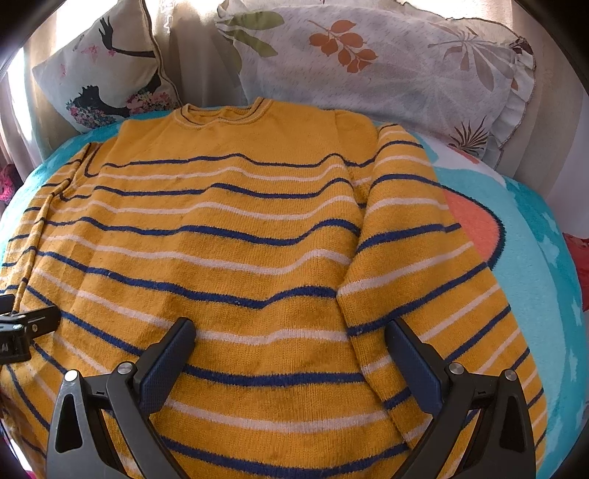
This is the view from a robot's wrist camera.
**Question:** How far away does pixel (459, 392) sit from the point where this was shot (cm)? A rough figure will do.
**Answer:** 5 centimeters

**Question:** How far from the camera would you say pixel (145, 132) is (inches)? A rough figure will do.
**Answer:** 9 inches

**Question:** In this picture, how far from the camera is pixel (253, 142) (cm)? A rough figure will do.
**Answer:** 19 centimeters

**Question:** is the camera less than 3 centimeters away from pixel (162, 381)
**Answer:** no

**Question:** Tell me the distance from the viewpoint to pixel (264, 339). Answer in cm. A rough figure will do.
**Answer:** 10 centimeters

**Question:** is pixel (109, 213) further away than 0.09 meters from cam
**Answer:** yes

